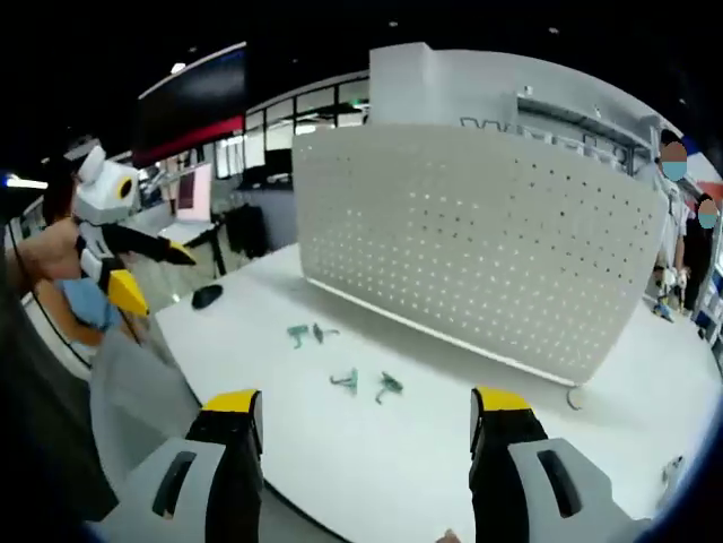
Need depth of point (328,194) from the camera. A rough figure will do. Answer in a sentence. Point (328,194) lies at roughly 46 cm from the camera.
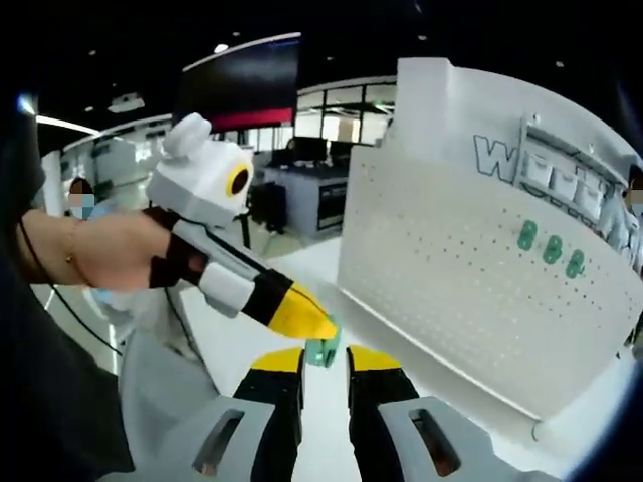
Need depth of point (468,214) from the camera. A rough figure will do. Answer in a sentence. Point (468,214) lies at roughly 28 cm from the camera.
